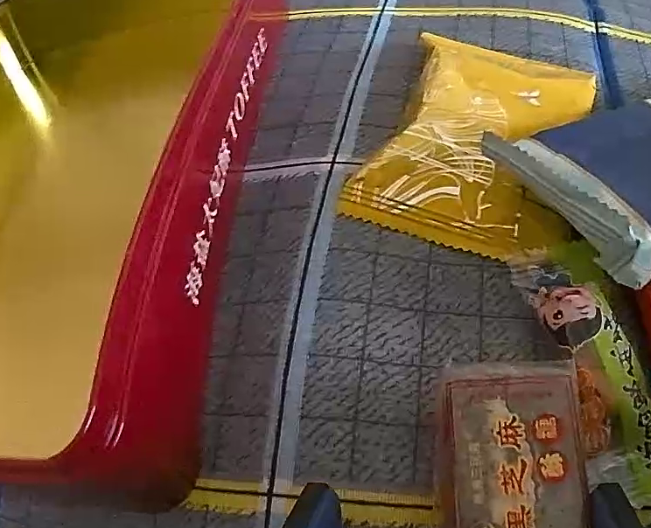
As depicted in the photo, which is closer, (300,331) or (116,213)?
(300,331)

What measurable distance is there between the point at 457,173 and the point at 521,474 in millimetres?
98

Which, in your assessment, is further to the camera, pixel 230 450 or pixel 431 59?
pixel 431 59

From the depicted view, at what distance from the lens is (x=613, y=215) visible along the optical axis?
0.401 ft

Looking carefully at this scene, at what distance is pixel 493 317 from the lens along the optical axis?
0.147 metres

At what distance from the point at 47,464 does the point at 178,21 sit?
23.8 centimetres

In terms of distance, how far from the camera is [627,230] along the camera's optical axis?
0.119 meters

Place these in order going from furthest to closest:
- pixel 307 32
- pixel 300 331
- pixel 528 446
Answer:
pixel 307 32
pixel 300 331
pixel 528 446

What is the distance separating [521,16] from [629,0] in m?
0.074

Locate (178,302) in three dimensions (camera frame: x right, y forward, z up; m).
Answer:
(-0.038, 0.135, -0.009)

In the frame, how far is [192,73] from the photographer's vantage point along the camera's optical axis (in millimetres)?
235

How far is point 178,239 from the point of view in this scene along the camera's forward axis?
0.137m

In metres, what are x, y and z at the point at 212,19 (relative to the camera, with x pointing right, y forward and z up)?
(-0.065, 0.259, 0.127)

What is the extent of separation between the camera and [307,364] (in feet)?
0.485

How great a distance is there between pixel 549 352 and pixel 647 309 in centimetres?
3.1

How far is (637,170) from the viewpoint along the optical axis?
13.5 cm

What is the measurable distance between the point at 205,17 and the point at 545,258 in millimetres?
216

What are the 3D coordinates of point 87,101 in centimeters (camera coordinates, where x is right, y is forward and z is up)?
(-12.1, 24.2, 8.2)

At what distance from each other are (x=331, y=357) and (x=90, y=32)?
9.57 inches

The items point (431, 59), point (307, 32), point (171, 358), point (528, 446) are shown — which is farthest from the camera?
point (307, 32)

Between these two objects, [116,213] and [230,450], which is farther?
[116,213]

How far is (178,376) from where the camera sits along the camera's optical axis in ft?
0.432

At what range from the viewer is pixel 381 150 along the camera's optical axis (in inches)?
6.77
